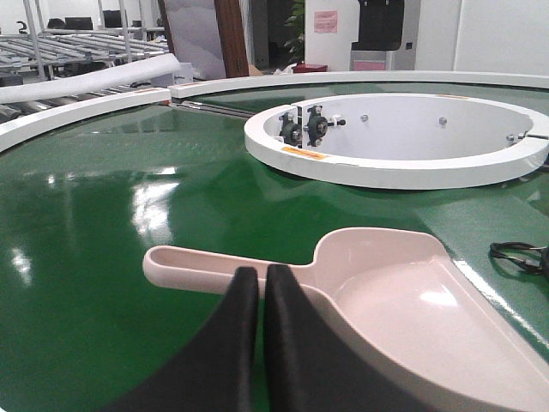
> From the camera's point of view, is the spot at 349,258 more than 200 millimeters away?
yes
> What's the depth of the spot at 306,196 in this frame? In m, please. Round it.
The depth is 0.61 meters.
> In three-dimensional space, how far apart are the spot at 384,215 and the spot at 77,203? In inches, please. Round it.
I'd say 17 inches.
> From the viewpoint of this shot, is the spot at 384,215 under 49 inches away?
yes
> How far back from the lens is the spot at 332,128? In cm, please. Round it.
About 112 centimeters from the camera.
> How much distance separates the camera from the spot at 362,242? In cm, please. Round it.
Maybe 41 centimeters.
